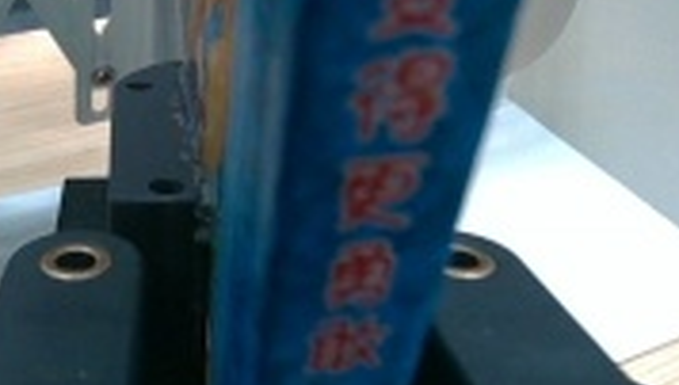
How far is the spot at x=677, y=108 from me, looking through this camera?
Approx. 337 millimetres

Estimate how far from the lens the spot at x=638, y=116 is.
Approx. 350 millimetres

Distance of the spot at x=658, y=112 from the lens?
Approx. 342 millimetres

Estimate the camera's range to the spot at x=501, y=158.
Approx. 365 millimetres

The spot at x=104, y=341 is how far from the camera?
Approx. 65 millimetres

